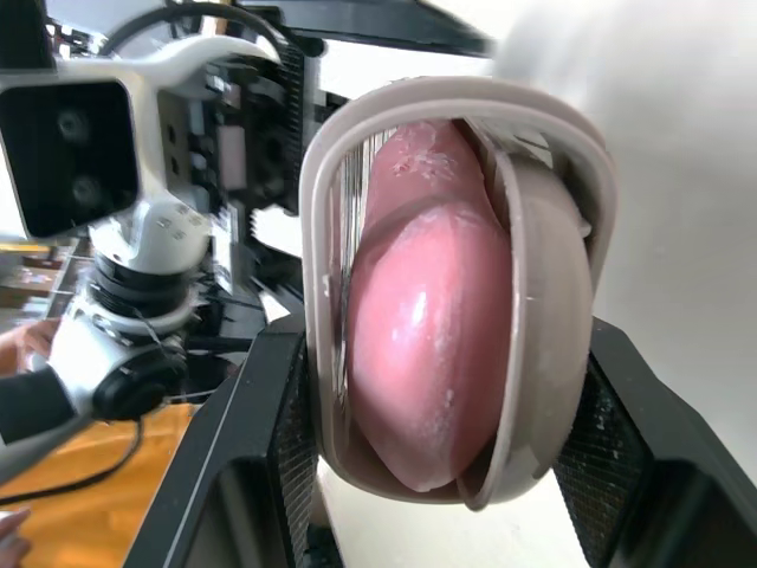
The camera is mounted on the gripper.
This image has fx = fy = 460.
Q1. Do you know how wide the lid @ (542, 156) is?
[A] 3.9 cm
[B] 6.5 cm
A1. A

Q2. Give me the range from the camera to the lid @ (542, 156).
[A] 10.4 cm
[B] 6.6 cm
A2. B

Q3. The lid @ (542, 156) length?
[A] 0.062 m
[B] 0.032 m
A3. A

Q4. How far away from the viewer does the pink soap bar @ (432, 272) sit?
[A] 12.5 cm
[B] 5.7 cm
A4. B

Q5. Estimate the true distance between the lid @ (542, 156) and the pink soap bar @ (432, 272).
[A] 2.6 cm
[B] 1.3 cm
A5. A

